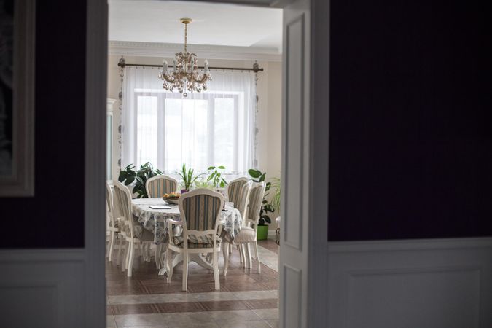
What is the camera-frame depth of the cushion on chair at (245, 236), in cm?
667.6
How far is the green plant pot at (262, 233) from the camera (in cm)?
933.6
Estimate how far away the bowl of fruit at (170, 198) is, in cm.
689.5
